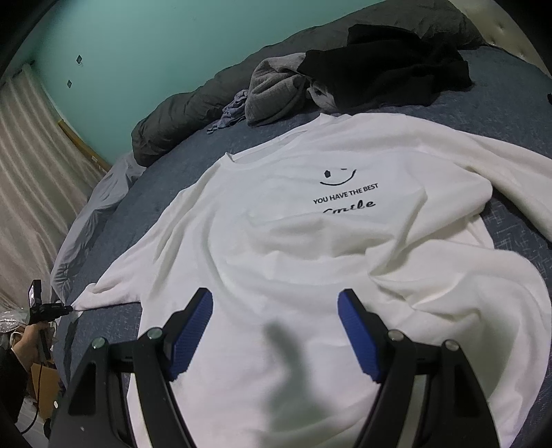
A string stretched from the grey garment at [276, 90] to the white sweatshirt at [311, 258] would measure 375 millimetres.
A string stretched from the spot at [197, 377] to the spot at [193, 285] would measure 107 millimetres.
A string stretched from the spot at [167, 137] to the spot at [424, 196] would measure 1089 millimetres.
